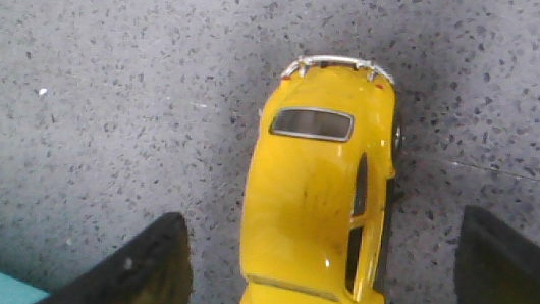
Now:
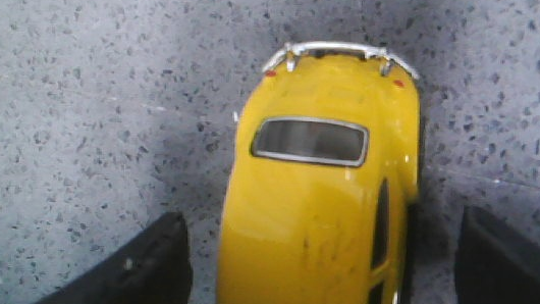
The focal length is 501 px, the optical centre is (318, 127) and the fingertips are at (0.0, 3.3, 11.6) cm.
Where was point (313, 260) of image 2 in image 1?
[310, 204]
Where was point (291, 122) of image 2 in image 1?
[299, 111]
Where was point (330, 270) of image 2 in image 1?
[322, 212]
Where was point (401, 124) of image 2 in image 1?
[380, 116]
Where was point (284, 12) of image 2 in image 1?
[299, 34]
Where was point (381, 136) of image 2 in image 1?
[364, 123]
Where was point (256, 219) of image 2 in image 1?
[273, 174]
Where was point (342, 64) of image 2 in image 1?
[340, 72]
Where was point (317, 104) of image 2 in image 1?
[318, 99]
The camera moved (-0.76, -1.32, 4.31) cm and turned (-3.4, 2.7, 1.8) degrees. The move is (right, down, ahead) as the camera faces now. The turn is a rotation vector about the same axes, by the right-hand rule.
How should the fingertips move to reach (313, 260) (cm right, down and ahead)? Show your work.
Match in image 1: (310, 204)
Lens distortion: small
Corrected for the turn = (310, 204) rotated by (3.4, -2.7, -1.8) degrees = (288, 174)
Shift in y = 174 - 260 = -86 px
Pixels from centre = 174 - 127 = 47 px
Depth = (focal length * move down - pixels from centre * move ahead) / shift = (501 * (-1.32) - 47 * 4.31) / (-86) = (-661.32 - 202.57) / (-86) = -863.89 / (-86) = 10.0 cm
Right of the camera = (x - centre x) * depth / focal length = (313 - 318) * 10.0 / 501 = -0.1 cm
Down from the camera = (y - centre y) * depth / focal length = (260 - 127) * 10.0 / 501 = 2.7 cm
Offset = (right, down, depth) - fingertips = (-0.1, 2.7, 10.0) - (0.0, 3.3, 11.6) = (-0.1, -0.6, -1.6) cm
Between the fingers? maybe
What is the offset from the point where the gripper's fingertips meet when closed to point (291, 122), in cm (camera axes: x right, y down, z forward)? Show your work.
Match in image 1: (299, 111)
Lens distortion: small
Corrected for the turn = (299, 111) rotated by (3.4, -2.7, -1.8) degrees = (274, 82)
Shift in y = 82 - 122 = -40 px
Pixels from centre = 82 - 127 = -45 px
Depth = (focal length * move down - pixels from centre * move ahead) / shift = (501 * (-1.32) - (-45) * 4.31) / (-40) = (-661.32 - (-193.95)) / (-40) = -467.37 / (-40) = 11.7 cm
Right of the camera = (x - centre x) * depth / focal length = (291 - 318) * 11.7 / 501 = -0.6 cm
Down from the camera = (y - centre y) * depth / focal length = (122 - 127) * 11.7 / 501 = -0.1 cm
Offset = (right, down, depth) - fingertips = (-0.6, -0.1, 11.7) - (0.0, 3.3, 11.6) = (-0.6, -3.4, 0.1) cm
Between the fingers? no
